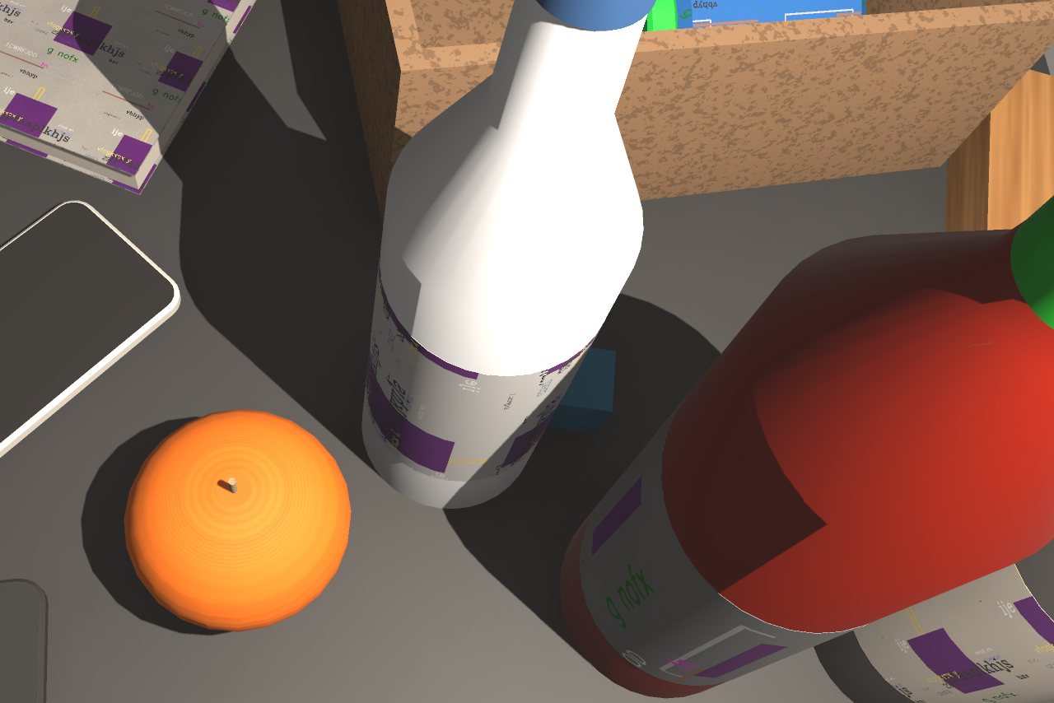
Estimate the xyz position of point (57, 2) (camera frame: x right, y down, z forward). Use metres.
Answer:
(-0.220, -0.163, 0.531)

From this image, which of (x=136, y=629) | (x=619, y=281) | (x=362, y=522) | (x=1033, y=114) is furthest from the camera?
(x=1033, y=114)

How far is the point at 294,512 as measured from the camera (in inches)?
15.72

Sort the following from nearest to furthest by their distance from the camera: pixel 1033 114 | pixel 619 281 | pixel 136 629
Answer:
pixel 619 281 → pixel 136 629 → pixel 1033 114

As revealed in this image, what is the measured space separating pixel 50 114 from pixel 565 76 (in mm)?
342

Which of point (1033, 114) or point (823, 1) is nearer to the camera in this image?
point (823, 1)

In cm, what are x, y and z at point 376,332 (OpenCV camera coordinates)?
(-5.1, -0.6, 38.5)

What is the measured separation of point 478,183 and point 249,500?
16.4 centimetres

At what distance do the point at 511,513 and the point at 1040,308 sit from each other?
0.304 meters

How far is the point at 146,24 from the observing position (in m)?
0.534

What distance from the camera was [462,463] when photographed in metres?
0.427

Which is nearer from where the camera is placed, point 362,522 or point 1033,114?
point 362,522

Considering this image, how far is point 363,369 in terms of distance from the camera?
502 mm

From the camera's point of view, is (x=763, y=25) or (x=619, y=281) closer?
(x=619, y=281)

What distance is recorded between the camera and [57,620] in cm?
43.9

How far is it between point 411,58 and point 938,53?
0.776 ft

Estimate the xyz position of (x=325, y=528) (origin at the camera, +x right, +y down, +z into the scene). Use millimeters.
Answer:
(-73, 64, 408)

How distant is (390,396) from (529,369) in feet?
0.249

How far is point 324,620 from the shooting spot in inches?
17.95

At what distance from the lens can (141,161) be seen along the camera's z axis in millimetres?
505

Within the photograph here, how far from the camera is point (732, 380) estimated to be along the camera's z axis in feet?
0.928

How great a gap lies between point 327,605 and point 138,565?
8.4 centimetres

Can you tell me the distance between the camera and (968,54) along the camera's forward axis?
50.4cm
